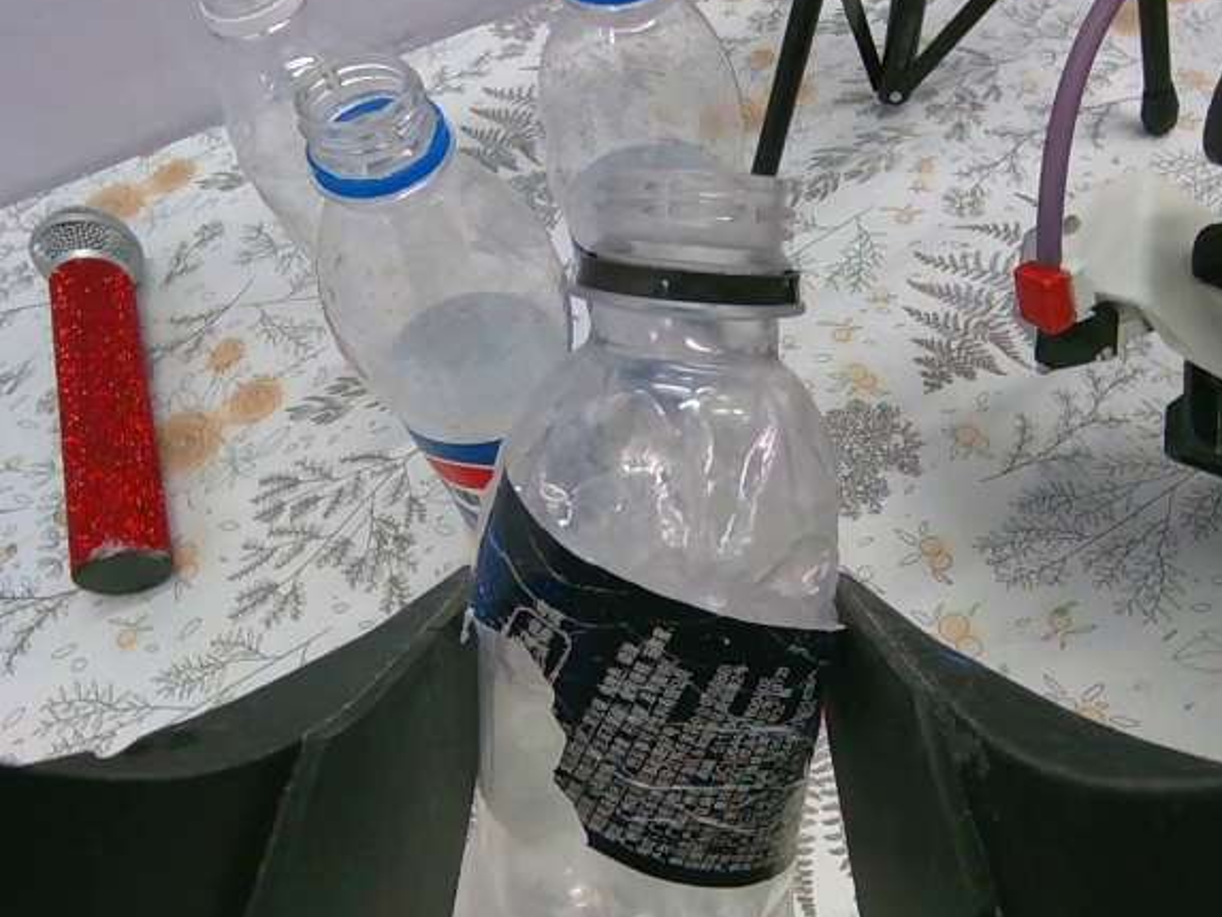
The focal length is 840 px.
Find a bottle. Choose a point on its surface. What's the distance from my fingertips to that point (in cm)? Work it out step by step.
Where the fingertips would meet: at (657, 589), depth ≈ 14.9 cm
Bottle: at (651, 608), depth ≈ 10.0 cm
Forward = object depth - fingertip depth = 10.0 - 14.9 = -4.9 cm
Right of the fingertips ≈ 0.0 cm
Down from the fingertips ≈ -0.4 cm
Straight-line distance = √(forward² + right² + down²) = √((-4.9)² + 0.0² + (-0.4)²) = 4.9 cm
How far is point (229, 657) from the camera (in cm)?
36.3
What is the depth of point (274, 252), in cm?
48.1
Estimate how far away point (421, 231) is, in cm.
18.7
